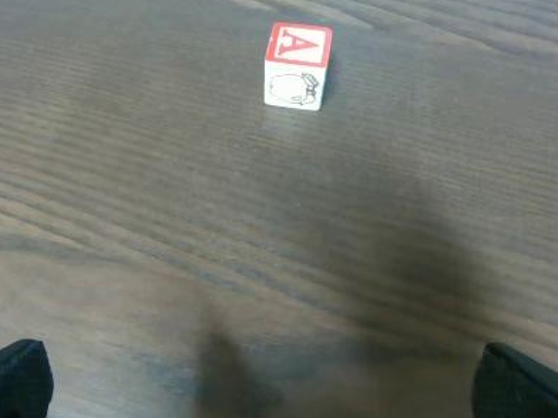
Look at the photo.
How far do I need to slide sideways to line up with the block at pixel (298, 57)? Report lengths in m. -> right 0.020 m
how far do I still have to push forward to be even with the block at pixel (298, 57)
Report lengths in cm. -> 16.2 cm
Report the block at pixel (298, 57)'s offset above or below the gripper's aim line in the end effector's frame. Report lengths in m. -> up 0.037 m
